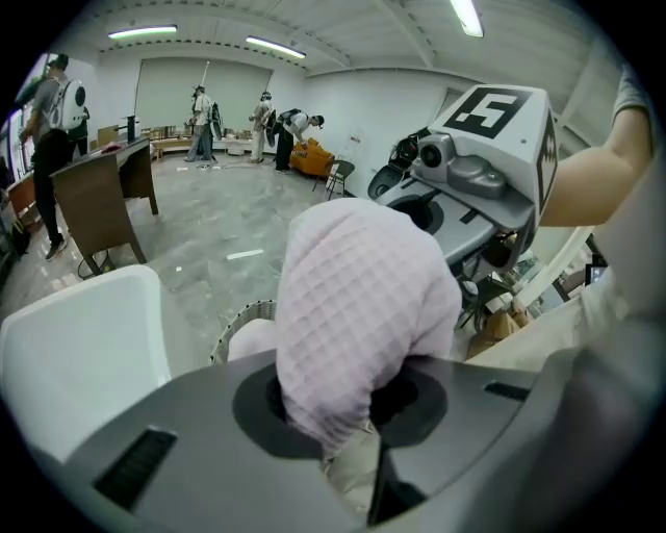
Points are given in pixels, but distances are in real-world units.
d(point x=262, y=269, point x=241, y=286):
8 inches
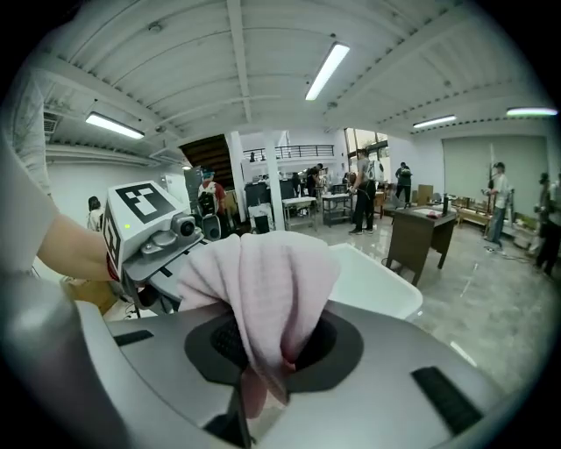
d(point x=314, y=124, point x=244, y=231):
124 inches
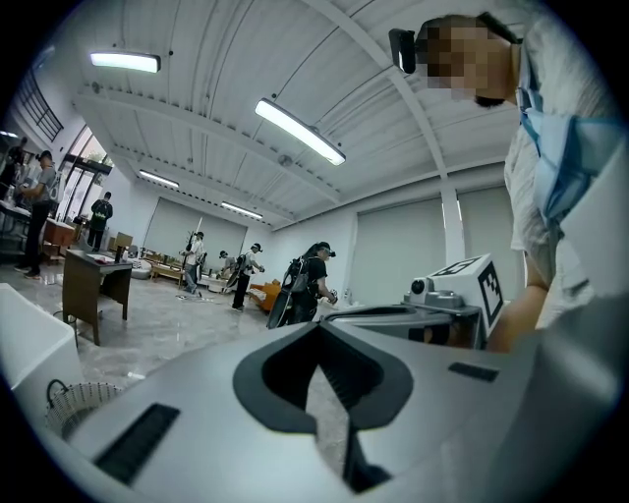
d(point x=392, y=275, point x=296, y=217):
123 inches
